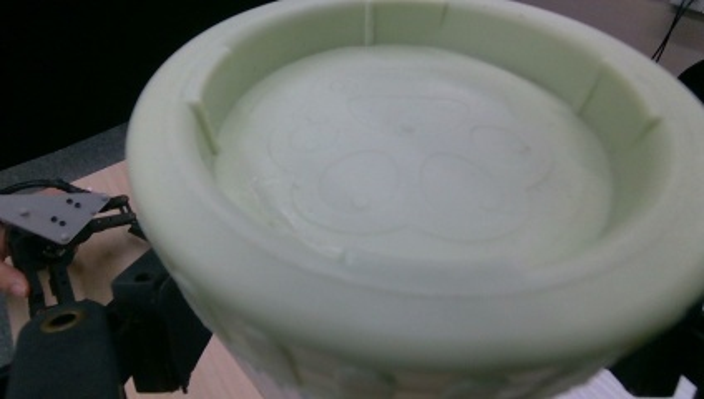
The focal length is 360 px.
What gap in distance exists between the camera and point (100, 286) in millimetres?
410

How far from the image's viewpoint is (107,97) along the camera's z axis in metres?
1.289

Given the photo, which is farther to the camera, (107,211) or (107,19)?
(107,19)

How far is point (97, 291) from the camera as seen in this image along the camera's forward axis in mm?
406

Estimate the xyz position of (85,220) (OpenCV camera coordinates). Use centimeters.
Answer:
(-24.9, 2.0, 33.6)

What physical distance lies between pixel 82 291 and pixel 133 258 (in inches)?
2.37

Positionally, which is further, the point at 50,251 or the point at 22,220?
the point at 50,251

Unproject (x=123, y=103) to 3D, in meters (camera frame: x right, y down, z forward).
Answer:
(-0.845, -0.353, 1.330)

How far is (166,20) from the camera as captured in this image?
3.921ft

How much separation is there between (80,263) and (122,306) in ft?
1.492

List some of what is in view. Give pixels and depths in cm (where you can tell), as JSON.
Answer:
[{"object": "pale green lid", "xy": [407, 192]}, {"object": "grey plate", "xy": [52, 215], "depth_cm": 31.8}]

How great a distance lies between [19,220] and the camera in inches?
11.80

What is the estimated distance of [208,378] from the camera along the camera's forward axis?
13.83 inches

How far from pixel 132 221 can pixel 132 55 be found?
3.523 ft

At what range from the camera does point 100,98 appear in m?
1.285

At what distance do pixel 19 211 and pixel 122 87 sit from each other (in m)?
1.196

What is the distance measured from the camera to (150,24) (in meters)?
1.183
